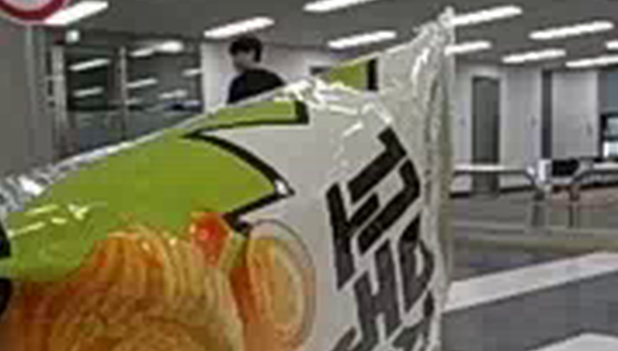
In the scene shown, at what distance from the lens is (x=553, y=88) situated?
9.703 metres

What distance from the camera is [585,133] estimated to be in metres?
9.837

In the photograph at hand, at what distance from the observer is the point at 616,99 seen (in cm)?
1024.6

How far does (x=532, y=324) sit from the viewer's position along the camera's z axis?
4.027 m

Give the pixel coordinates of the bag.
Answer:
(192, 321)
